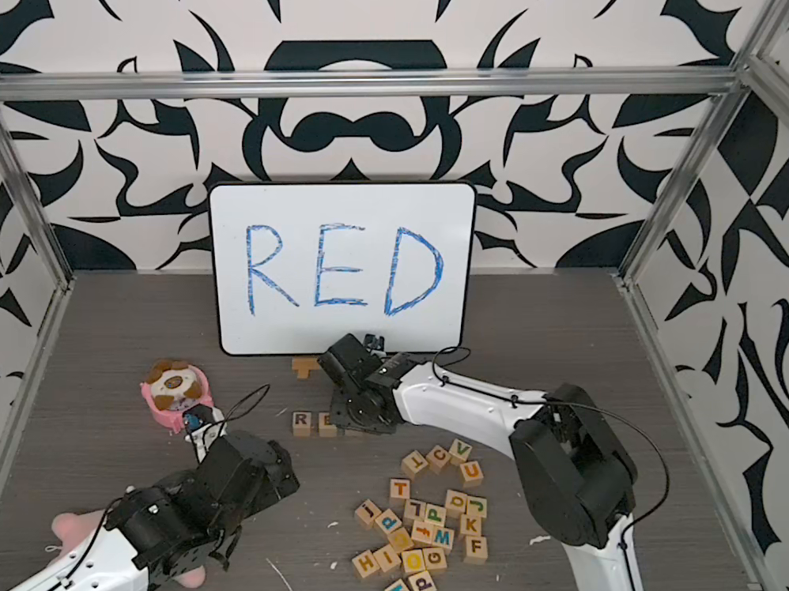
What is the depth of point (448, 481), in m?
0.940
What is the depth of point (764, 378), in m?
0.912
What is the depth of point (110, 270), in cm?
125.9
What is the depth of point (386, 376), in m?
0.728
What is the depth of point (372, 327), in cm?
101.3
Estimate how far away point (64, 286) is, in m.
1.252
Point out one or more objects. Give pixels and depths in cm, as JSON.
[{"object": "wooden block letter I", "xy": [387, 559], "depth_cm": 84.2}, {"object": "wooden block letter C", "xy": [439, 457], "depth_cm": 93.8}, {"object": "white dry-erase board", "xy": [296, 269], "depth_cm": 97.4}, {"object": "wooden block letter J", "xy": [369, 511], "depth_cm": 88.6}, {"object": "wooden block letter F", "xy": [477, 552], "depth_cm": 85.0}, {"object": "wooden block letter V", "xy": [456, 457], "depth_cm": 94.8}]
